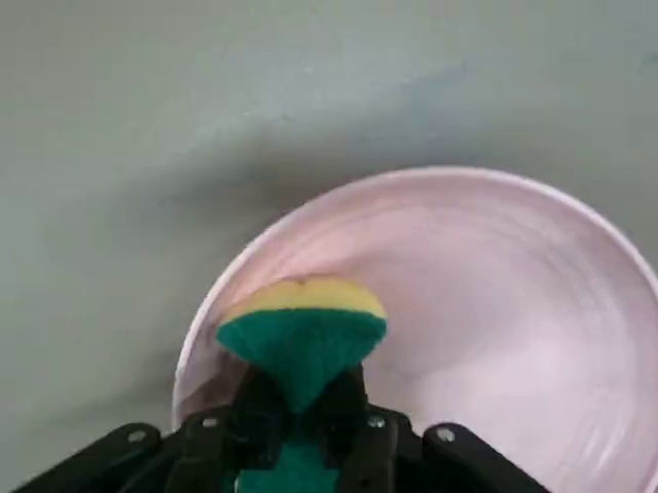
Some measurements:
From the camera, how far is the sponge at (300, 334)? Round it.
Roughly 13 centimeters.
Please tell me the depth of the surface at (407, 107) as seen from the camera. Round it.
Roughly 15 centimeters.
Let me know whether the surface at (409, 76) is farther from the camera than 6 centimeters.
Yes.
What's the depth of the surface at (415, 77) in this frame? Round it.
Roughly 15 centimeters.
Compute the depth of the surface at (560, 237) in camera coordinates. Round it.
Roughly 15 centimeters.
